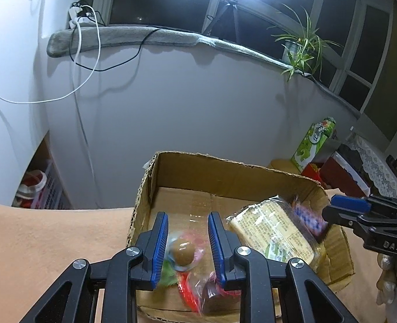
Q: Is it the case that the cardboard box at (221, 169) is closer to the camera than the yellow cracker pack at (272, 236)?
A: Nope
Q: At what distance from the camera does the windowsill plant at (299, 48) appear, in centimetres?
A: About 45.1cm
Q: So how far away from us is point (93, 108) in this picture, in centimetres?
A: About 46.7cm
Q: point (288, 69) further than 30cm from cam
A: Yep
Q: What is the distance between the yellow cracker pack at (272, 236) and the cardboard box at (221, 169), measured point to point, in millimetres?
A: About 104mm
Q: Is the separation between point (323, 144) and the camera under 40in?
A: Yep
